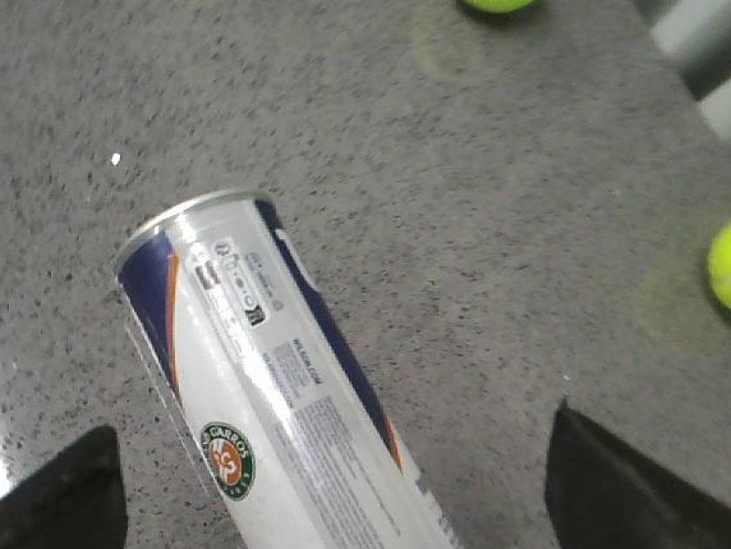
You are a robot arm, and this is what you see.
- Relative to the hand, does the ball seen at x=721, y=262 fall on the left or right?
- right
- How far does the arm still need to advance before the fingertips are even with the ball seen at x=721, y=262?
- 23.5 centimetres
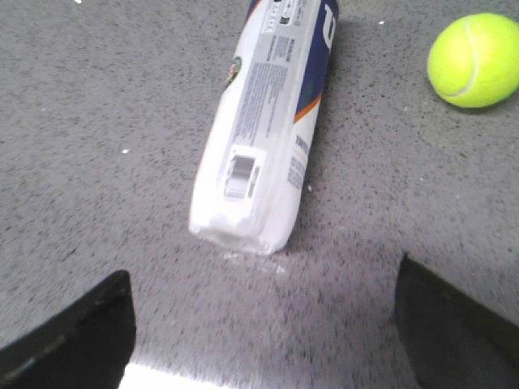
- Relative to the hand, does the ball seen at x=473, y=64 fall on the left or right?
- right
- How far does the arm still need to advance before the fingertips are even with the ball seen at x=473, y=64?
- 19.1 centimetres
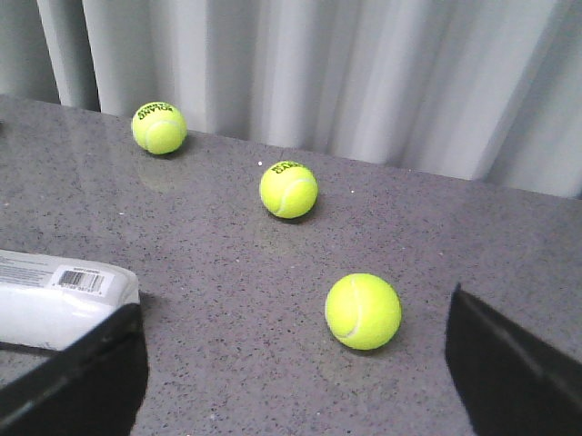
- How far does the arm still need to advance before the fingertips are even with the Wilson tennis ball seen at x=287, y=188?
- 38.0 centimetres
